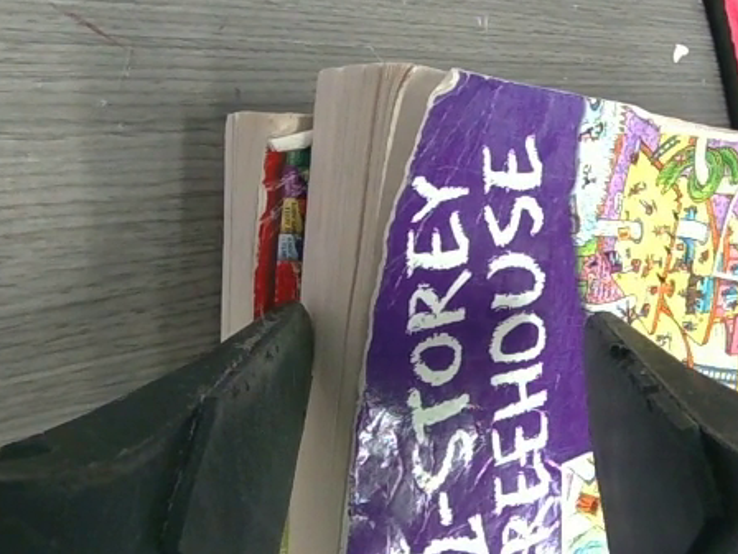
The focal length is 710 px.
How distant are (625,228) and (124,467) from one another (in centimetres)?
13.1

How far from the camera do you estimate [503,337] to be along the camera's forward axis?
15.0 centimetres

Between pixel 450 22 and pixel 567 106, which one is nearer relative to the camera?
pixel 567 106

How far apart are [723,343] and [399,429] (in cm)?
10.8

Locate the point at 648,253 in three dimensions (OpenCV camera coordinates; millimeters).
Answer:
(70, -6, 172)

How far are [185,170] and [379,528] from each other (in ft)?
0.329

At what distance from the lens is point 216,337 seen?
0.196 m

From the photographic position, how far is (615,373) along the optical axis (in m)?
0.111

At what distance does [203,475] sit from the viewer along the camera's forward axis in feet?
0.289

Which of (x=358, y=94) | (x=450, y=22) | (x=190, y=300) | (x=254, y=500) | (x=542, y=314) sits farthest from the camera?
(x=450, y=22)

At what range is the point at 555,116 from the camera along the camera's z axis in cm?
14.7

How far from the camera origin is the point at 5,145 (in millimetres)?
167

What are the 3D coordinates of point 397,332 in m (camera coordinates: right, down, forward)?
(0.006, 0.010, 0.137)

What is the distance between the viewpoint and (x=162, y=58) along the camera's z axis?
0.181 meters

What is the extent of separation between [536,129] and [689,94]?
7.13 inches

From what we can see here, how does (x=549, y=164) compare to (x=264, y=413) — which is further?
(x=549, y=164)

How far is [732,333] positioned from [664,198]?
0.173 feet

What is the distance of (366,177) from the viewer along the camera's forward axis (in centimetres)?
13.1

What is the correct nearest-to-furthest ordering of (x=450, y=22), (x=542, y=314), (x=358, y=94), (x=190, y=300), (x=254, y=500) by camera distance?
(x=254, y=500)
(x=358, y=94)
(x=542, y=314)
(x=190, y=300)
(x=450, y=22)

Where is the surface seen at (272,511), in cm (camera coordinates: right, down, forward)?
(-1.5, 3.8, 12.1)

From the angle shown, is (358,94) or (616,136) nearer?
(358,94)

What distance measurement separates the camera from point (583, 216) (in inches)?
6.18

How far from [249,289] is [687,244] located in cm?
11.2
